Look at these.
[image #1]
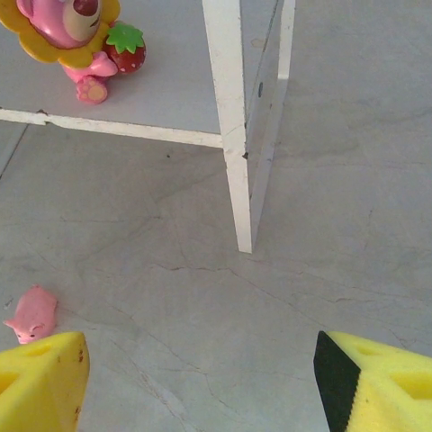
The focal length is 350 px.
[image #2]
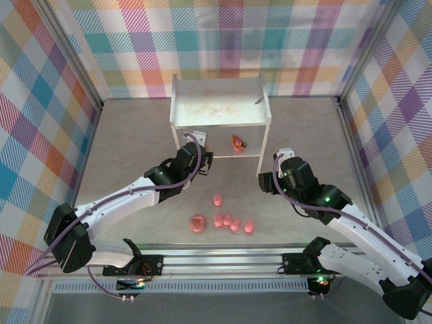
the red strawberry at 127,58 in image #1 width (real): 18 mm
